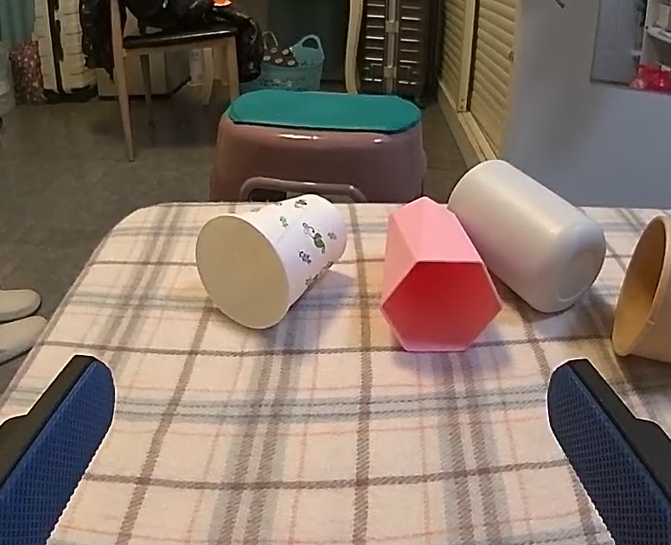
Operator: Find the distance between pixel (178,507) and the camera. (in centimetres) No need to be exact. Don't use digits.
Robot: Twenty-two centimetres.
Operator: What's the depth to pixel (562,47) (centimetres)? No need to be exact. Don't use digits.
Robot: One hundred ten centimetres.
Operator: What distance is pixel (103,448) from the camera at (centimetres)? No need to be exact. Don't use digits.
Robot: Twenty-four centimetres.
